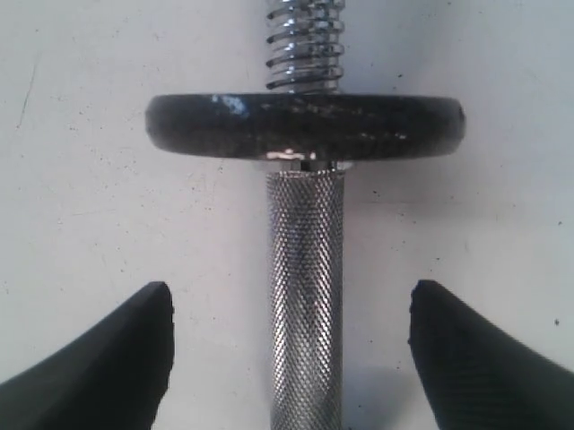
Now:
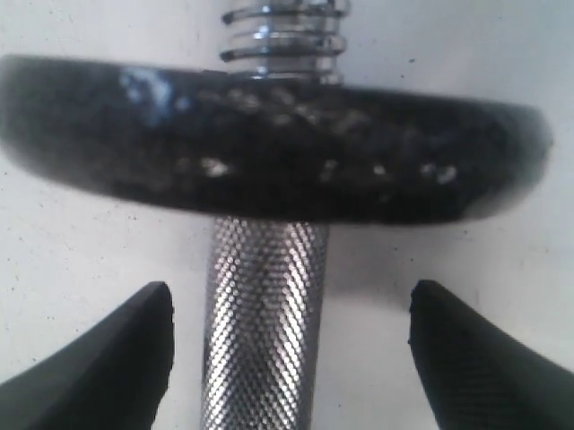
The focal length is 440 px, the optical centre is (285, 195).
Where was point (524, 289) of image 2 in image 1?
[499, 236]
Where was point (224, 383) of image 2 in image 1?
[284, 291]
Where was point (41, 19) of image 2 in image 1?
[139, 72]
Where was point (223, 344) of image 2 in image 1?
[282, 265]
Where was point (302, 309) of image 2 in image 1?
[330, 240]
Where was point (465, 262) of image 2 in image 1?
[454, 220]
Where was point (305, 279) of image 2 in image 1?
[330, 220]
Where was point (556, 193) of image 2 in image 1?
[514, 163]
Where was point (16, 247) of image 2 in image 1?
[124, 239]
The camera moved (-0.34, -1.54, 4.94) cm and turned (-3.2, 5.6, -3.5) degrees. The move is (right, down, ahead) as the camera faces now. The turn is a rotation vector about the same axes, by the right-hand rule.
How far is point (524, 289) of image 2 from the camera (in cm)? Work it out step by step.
In image 1: (499, 236)
Lens distortion: small
With the camera's turn undone = (499, 236) rotated by (3.2, -5.6, 3.5) degrees = (445, 221)
Parallax in x = 445 - 524 = -79 px
Pixels from centre = 445 - 285 = 160 px
Depth = (focal length * move right - pixels from centre * move ahead) / parallax = (440 * (-0.34) - 160 * 4.94) / (-79) = (-149.6 - 790.4) / (-79) = -940 / (-79) = 11.9 cm
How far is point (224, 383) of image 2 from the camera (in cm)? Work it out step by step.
In image 1: (284, 291)
Lens distortion: small
With the camera's turn undone = (284, 291) rotated by (3.2, -5.6, 3.5) degrees = (236, 264)
Parallax in y = 264 - 383 = -119 px
Pixels from centre = 264 - 195 = 69 px
Depth = (focal length * move down - pixels from centre * move ahead) / parallax = (440 * (-1.54) - 69 * 4.94) / (-119) = (-677.6 - 340.86) / (-119) = -1018.46 / (-119) = 8.6 cm
